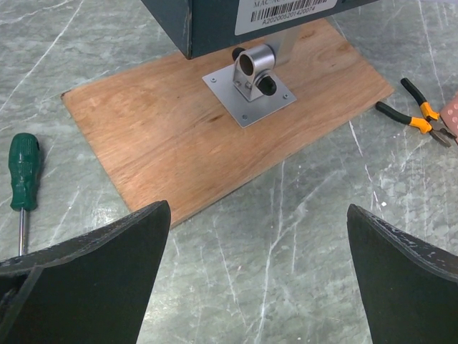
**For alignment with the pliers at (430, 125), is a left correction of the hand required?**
no

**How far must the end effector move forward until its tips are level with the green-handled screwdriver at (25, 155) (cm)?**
14.1 cm

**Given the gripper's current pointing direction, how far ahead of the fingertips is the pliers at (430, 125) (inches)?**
11.6 in

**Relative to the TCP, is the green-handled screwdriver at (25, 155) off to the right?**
no

